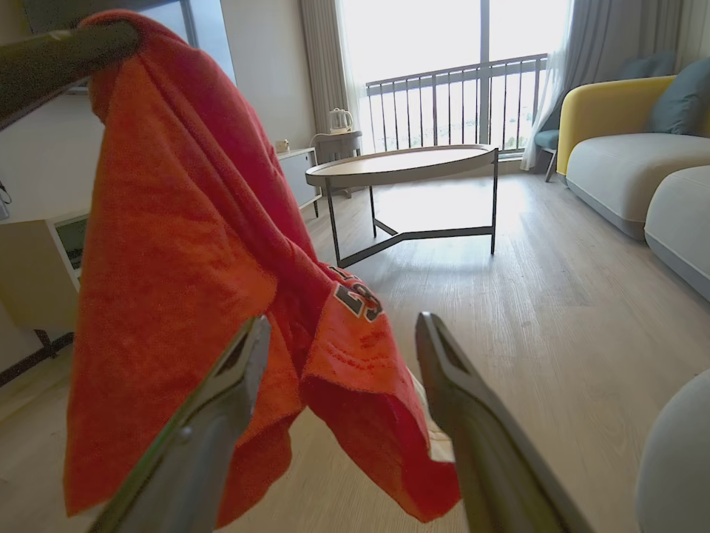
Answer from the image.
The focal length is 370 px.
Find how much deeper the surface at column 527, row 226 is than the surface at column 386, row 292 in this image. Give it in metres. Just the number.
0.48

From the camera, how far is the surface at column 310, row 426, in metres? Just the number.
0.84

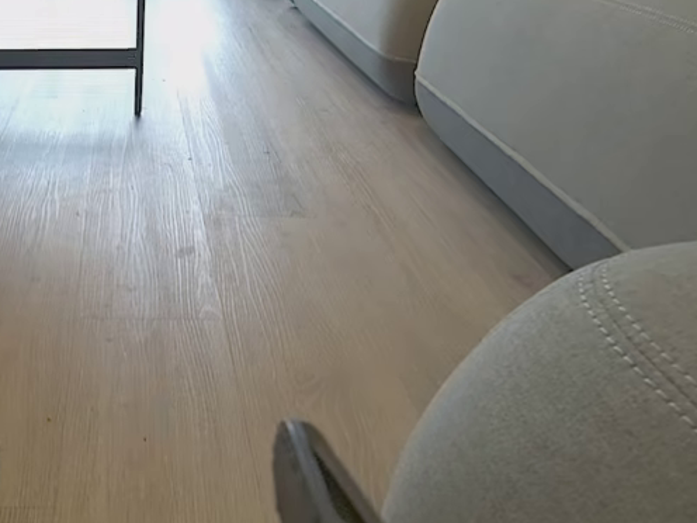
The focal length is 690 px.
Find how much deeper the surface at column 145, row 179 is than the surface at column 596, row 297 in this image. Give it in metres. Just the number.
0.86

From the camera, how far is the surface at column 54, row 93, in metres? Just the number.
1.47

